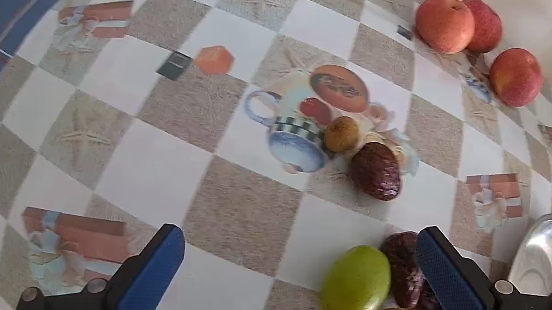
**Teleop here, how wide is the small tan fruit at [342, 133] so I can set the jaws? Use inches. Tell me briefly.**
Approximately 1.0 inches.

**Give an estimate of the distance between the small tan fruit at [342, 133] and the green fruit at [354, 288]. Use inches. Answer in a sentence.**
It comes to 3.9 inches.

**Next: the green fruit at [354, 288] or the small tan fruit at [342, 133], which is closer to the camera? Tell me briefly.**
Going with the green fruit.

